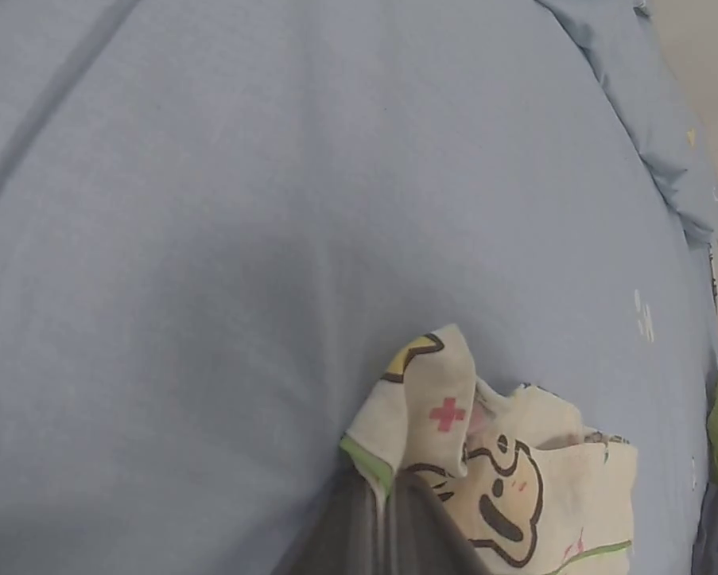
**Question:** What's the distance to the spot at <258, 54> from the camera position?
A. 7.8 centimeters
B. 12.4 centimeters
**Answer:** A.

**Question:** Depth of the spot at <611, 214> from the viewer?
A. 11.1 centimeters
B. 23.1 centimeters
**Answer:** B.

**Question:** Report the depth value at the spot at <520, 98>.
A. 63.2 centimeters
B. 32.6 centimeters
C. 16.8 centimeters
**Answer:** C.

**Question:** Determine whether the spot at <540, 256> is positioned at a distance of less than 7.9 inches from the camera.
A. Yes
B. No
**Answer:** A.

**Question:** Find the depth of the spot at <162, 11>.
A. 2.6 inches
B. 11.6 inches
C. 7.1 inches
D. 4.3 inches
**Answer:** A.

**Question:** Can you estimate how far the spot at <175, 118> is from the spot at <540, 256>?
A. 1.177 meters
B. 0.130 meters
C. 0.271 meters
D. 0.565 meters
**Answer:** B.

